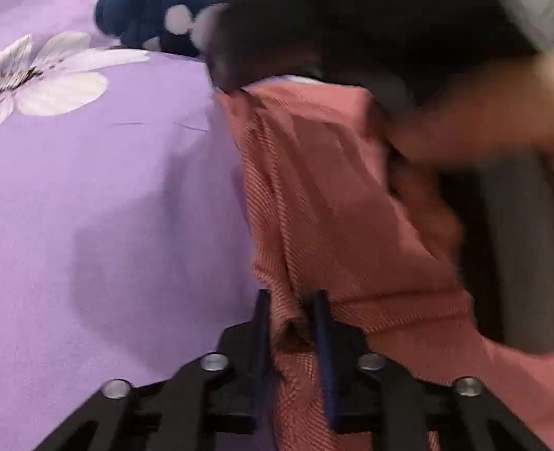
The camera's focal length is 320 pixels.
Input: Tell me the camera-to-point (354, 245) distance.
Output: 13.7cm
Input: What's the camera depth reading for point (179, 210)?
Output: 13.2cm
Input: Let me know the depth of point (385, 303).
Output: 12.8cm
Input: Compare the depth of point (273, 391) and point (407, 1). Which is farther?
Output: point (273, 391)
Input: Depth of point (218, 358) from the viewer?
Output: 8.0cm
